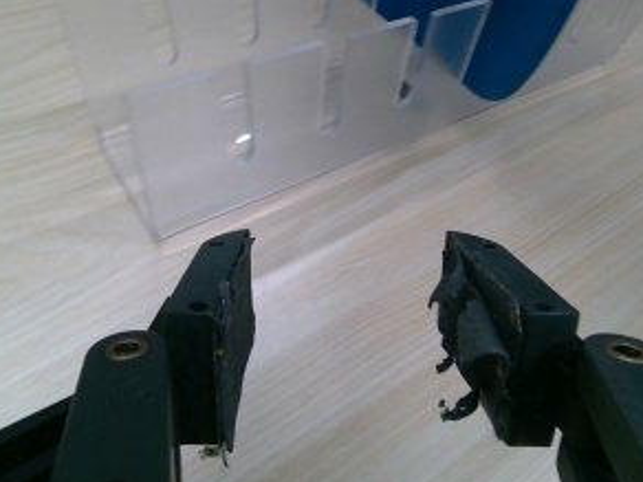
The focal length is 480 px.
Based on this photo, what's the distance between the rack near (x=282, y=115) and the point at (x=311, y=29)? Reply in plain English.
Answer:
Somewhere around 8.9 cm.
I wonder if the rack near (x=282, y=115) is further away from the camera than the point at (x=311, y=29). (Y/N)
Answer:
N
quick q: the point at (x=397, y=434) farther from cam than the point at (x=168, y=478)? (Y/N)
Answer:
Y
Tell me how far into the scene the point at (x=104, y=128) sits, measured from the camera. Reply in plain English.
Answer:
It's 20.4 cm away.
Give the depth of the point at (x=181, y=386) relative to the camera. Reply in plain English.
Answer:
Roughly 7.4 cm from the viewpoint.
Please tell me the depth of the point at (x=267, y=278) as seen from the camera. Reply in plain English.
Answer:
Close to 17.5 cm.
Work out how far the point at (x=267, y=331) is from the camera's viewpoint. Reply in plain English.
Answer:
Its depth is about 16.3 cm.
